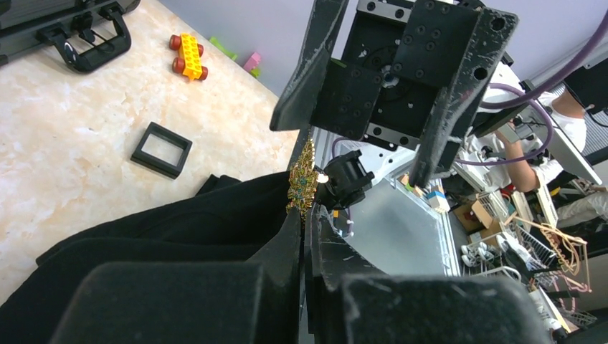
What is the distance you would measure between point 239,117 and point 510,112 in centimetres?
48.6

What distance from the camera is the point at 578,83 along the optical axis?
0.785 metres

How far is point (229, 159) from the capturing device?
0.569 m

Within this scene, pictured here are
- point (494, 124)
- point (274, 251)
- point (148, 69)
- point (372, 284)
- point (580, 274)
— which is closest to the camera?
point (372, 284)

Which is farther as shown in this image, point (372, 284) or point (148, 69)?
point (148, 69)

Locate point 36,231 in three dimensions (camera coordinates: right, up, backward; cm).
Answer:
(-29.7, -6.5, -33.4)

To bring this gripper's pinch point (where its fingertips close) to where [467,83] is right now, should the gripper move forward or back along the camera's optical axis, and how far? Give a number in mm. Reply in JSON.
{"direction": "forward", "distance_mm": 20}

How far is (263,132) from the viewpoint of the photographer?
2.205 ft

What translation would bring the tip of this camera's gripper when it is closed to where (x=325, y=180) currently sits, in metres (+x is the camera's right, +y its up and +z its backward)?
(0.031, 0.003, -0.425)

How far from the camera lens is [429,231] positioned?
3.068ft

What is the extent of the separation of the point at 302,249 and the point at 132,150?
1.459 ft

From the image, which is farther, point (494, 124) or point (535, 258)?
point (535, 258)

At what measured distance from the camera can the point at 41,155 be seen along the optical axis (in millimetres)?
374

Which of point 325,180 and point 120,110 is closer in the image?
point 120,110

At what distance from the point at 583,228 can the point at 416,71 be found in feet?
13.519

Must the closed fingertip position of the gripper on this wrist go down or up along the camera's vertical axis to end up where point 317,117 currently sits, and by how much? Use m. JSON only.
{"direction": "up", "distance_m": 0.059}

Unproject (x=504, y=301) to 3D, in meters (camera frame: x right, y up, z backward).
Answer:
(0.020, -0.013, -0.032)

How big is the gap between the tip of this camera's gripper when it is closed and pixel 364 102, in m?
0.102

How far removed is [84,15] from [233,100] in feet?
0.918

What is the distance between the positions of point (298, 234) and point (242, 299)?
0.248 ft

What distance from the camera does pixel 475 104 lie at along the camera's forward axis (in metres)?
0.184

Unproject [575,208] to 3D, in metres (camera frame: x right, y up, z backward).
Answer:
(2.861, -0.396, -3.289)

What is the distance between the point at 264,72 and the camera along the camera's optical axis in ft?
2.698

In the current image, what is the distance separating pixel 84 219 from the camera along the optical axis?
0.369 m

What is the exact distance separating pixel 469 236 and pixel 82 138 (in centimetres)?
354.2

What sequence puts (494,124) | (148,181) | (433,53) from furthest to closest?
(494,124) > (148,181) > (433,53)

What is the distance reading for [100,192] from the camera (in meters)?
0.397
